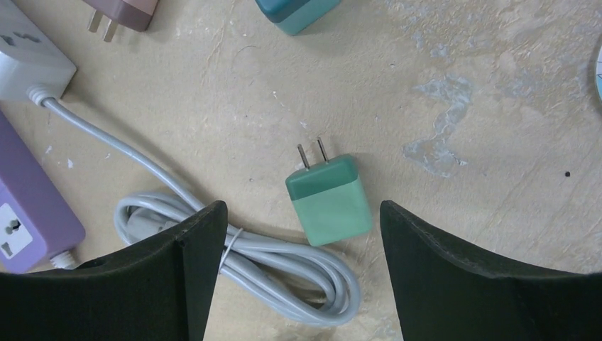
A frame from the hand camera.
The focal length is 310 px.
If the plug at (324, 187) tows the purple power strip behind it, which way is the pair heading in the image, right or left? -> Right
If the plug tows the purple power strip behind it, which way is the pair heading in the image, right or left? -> Right
